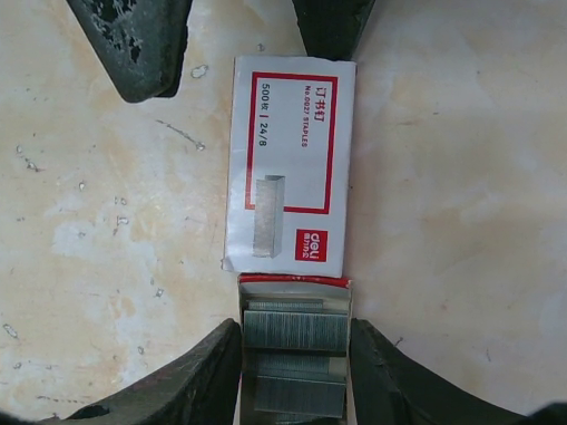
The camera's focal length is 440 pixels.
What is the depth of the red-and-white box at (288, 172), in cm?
13.7
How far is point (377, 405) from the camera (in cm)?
9.8
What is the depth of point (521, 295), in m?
0.149
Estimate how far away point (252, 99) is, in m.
0.136
